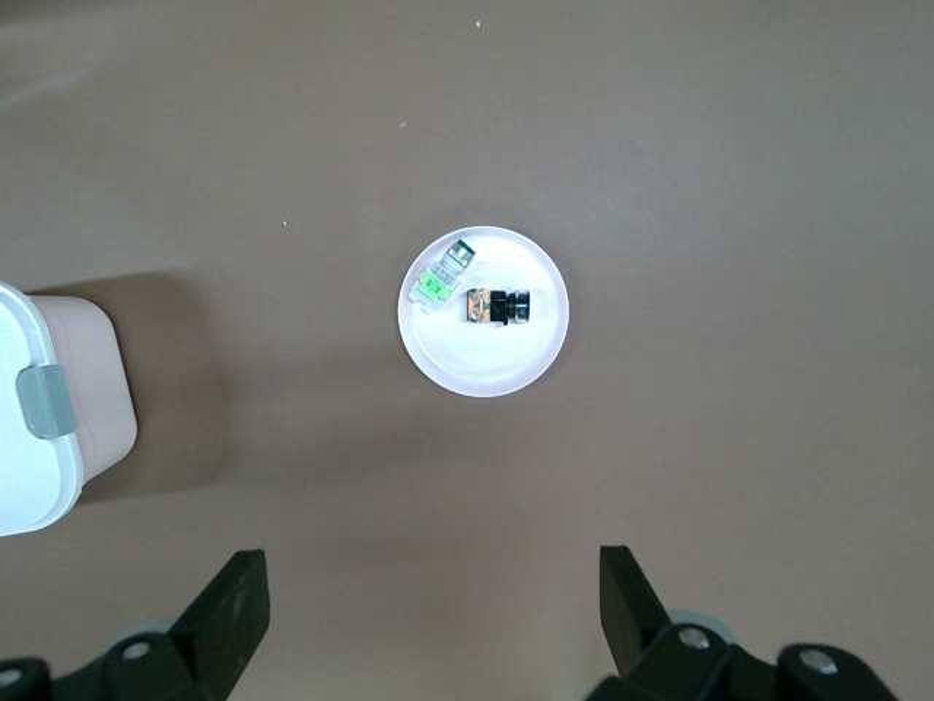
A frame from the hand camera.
The breadth of the small pink plate at <496, 384> is about 7.3in.
Comparing the white lidded box at <45, 422> with the small pink plate at <496, 384>, the nearer to the camera is the white lidded box.
The distance from the orange switch at <496, 307> to the small pink plate at <496, 384> is 3.4in.
